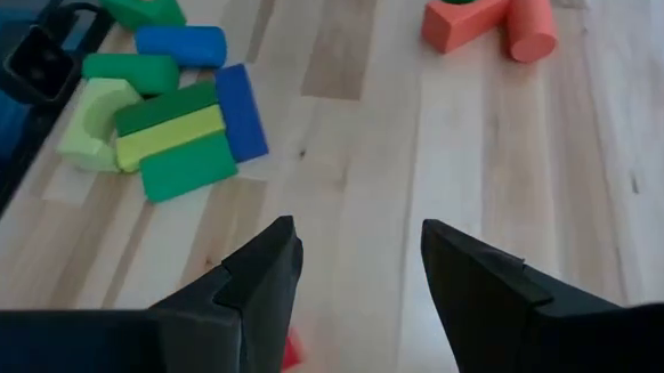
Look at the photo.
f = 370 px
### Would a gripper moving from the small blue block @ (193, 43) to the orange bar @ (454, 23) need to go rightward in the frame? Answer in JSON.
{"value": "yes"}

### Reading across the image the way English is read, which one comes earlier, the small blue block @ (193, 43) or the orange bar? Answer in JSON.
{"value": "the small blue block"}

